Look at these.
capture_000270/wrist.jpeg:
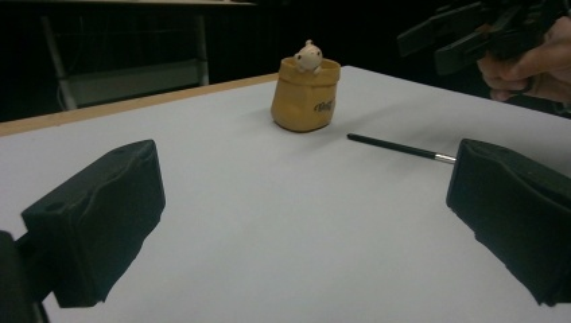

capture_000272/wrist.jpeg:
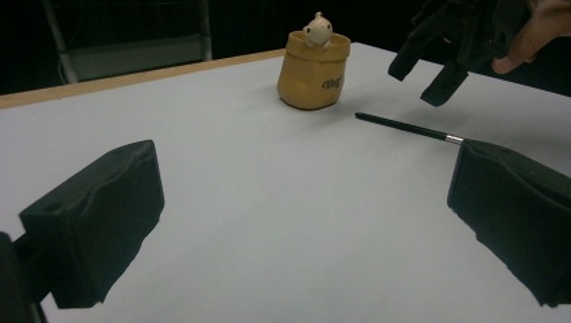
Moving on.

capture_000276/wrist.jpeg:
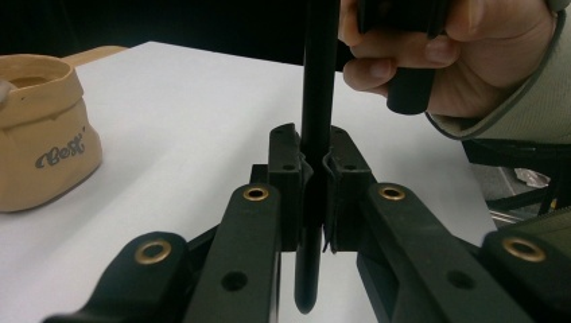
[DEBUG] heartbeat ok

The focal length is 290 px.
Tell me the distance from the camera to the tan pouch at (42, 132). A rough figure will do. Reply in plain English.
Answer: I'd estimate 18 cm.
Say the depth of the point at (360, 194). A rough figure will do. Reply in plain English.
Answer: Estimated at 8 cm.
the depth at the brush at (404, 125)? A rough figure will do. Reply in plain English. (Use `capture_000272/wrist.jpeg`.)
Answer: 34 cm.
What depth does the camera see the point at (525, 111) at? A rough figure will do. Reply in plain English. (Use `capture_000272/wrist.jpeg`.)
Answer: Depth: 42 cm.
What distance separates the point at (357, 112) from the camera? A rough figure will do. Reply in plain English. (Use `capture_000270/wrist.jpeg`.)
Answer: I'd say 45 cm.
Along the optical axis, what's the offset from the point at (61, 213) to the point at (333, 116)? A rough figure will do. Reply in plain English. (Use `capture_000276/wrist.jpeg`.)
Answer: Roughly 16 cm farther from the camera.
